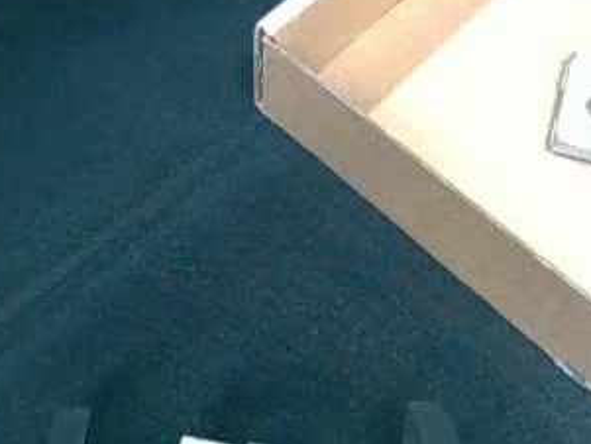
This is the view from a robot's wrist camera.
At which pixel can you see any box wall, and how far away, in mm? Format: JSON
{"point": [448, 221], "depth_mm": 206}
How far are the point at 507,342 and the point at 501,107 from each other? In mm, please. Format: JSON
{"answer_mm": 75}
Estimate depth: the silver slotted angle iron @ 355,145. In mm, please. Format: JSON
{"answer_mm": null}
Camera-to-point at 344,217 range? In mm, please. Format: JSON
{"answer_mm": 231}
